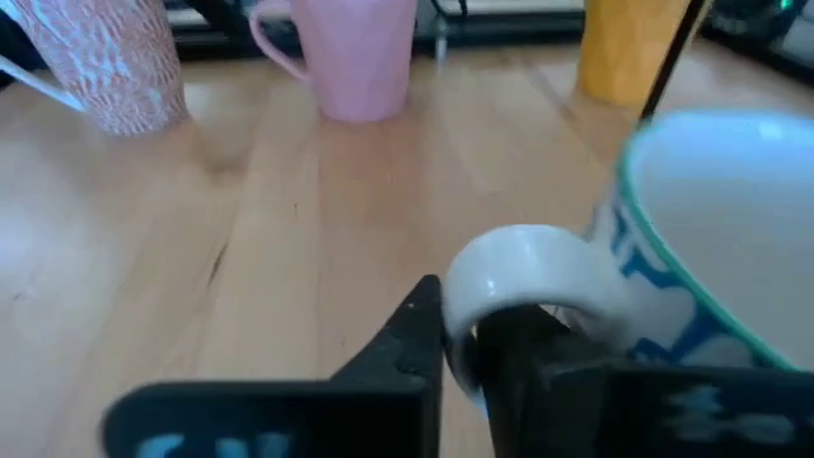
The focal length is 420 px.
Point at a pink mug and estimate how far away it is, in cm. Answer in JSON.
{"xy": [354, 31], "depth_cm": 26.6}
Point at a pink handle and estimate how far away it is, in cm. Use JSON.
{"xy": [275, 55], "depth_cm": 30.7}
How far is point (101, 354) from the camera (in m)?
0.17
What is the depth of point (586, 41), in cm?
34.4
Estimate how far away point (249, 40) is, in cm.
40.4
